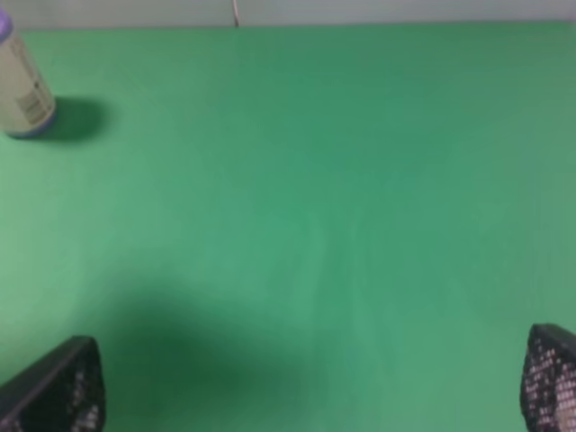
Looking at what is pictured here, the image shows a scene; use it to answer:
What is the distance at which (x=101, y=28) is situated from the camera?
69.3 cm

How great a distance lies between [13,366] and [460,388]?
13.51 inches

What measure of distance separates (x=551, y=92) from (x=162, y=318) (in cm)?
45.9

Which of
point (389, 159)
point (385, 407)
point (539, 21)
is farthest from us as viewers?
point (539, 21)

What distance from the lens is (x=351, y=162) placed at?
540mm

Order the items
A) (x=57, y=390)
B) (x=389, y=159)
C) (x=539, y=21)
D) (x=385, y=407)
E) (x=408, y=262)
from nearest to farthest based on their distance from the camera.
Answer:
(x=57, y=390)
(x=385, y=407)
(x=408, y=262)
(x=389, y=159)
(x=539, y=21)

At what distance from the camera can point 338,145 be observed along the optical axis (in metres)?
0.555

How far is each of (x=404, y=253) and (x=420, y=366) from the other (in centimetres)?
10.0

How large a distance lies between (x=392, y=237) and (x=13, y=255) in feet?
1.111

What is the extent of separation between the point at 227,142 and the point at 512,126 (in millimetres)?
290

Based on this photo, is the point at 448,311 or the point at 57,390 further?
the point at 448,311

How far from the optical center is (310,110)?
58.8cm

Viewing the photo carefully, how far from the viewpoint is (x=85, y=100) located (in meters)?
0.616

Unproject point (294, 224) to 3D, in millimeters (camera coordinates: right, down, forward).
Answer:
(5, 7, 498)

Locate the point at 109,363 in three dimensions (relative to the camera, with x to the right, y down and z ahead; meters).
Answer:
(-0.140, 0.114, 0.431)

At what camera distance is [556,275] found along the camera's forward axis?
0.455 metres

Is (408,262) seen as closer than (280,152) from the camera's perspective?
Yes

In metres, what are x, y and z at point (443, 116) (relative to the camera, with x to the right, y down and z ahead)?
(0.160, -0.105, 0.571)

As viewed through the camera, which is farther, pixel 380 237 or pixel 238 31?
pixel 238 31

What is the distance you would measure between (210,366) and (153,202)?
0.578 feet

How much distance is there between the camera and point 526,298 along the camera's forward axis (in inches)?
17.49

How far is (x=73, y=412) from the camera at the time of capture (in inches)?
3.84

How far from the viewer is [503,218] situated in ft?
1.612
